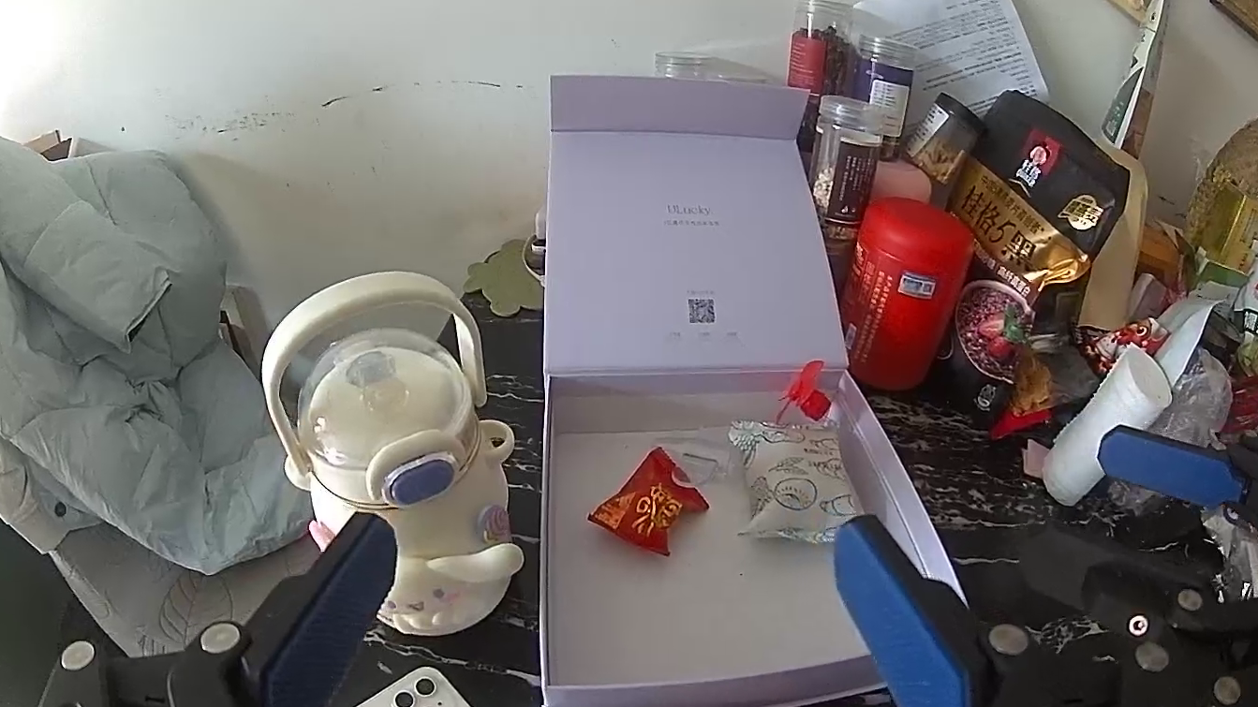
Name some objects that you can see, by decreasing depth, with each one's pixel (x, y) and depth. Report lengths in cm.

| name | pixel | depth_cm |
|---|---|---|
| clear jar | [674, 65] | 51.3 |
| clear jar | [939, 144] | 47.1 |
| clear jar | [884, 67] | 44.2 |
| clear jar | [851, 139] | 42.4 |
| red plastic canister | [910, 258] | 40.8 |
| red snack packet | [643, 512] | 33.8 |
| white snack packet | [800, 488] | 33.0 |

